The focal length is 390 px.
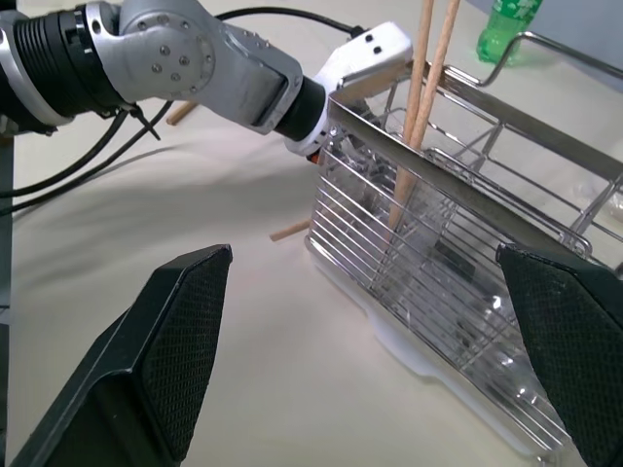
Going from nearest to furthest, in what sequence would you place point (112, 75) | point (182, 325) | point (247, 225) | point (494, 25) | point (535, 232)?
point (182, 325), point (535, 232), point (112, 75), point (247, 225), point (494, 25)

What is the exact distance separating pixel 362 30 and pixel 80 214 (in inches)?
10.48

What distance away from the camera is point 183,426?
7.0 centimetres

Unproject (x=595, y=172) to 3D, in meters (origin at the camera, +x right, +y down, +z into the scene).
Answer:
(0.143, -0.031, 0.189)

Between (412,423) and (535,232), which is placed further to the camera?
(412,423)

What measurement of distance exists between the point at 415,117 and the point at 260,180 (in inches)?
6.76

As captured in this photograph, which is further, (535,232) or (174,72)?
(174,72)

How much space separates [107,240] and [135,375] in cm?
27.6

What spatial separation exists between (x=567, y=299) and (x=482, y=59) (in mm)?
616

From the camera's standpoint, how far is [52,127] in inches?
9.24

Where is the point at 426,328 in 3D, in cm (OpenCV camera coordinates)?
(7.7, 6.1, 24.8)

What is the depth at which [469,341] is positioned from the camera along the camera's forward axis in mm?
226

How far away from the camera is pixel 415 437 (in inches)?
9.21

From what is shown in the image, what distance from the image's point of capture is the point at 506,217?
152 mm

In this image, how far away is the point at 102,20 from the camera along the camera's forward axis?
0.664 ft

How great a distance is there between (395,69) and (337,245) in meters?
0.122

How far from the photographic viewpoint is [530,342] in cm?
8.6

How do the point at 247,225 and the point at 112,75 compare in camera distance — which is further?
the point at 247,225

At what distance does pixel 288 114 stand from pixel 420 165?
0.429ft

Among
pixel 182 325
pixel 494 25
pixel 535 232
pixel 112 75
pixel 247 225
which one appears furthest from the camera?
pixel 494 25

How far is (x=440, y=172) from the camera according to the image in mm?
166

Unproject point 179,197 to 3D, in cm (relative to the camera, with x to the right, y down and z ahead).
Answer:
(-11.3, -3.3, 33.9)

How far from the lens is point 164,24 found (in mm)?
205
